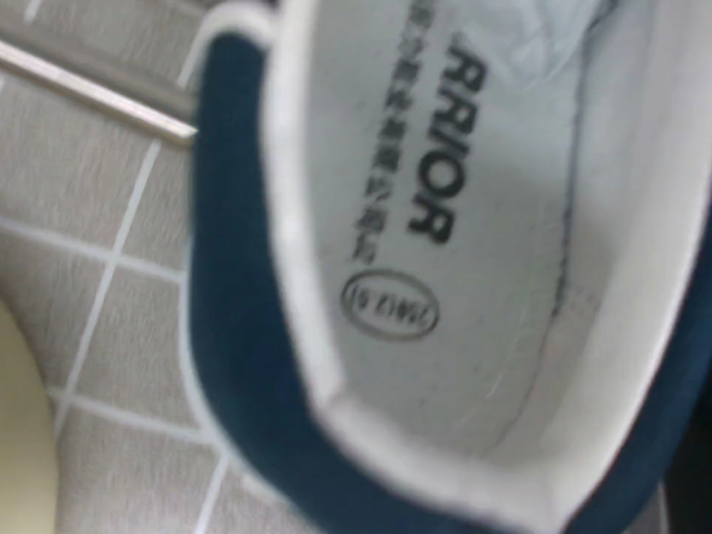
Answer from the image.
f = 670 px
Input: What is the direct line distance between the spot at (649, 302) and the spot at (241, 172)? Give it in centimetres. Number only.
Output: 4.7
Input: What is the direct line distance between the spot at (529, 303) and the spot at (312, 170)? Give it in centimetres. Number only.
Output: 4.3
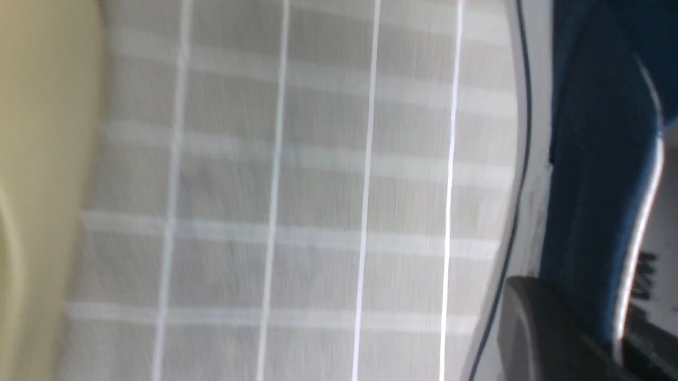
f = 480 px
Input: What is the direct line distance between the spot at (5, 66) and the spot at (282, 225)? Give it in centimetres. Number only.
Output: 12.8
Input: What is the direct line distance between the spot at (203, 364) and the spot at (320, 248)? Give it in centimetres. Number only.
Output: 7.8
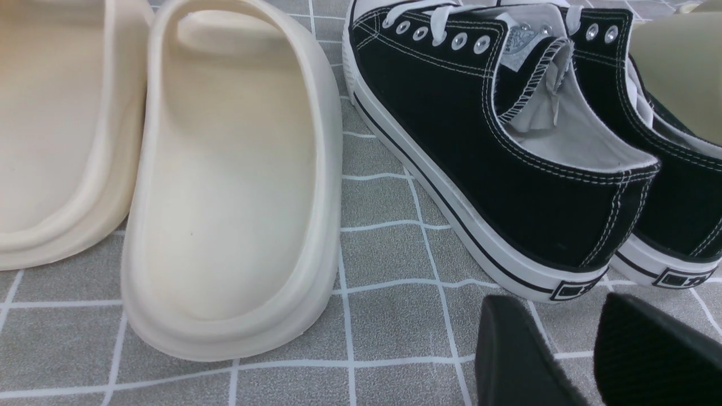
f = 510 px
Input: What is the direct line distance between the spot at (152, 112) and the spot at (224, 263)? Give it in centimetres. Number only.
Output: 8.8
Input: What is the direct line distance between the spot at (456, 111) and the spot at (419, 146)? Give it in centimetres. Number only.
Output: 3.8
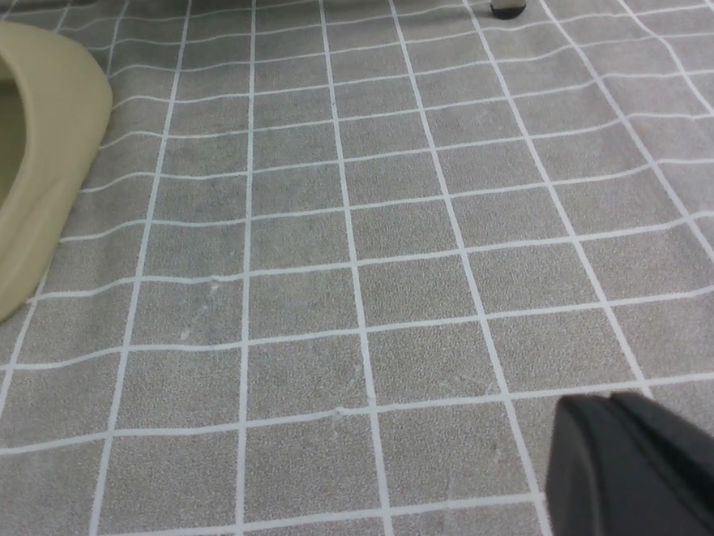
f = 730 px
Input: What is the direct line distance between the spot at (2, 311) and the spot at (302, 500)? Give it in centimetres. Number only.
Output: 16.3
Input: What is the direct line distance between the spot at (55, 413) and the spot at (400, 441)? Give it in centimetres. Number only.
Output: 13.5
